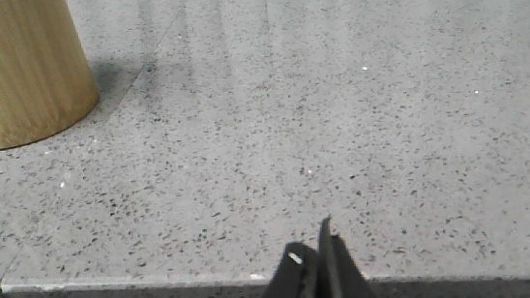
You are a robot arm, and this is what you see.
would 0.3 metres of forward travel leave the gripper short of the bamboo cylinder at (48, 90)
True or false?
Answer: false
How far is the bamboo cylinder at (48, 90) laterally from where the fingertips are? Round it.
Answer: It's 14 centimetres to the left.
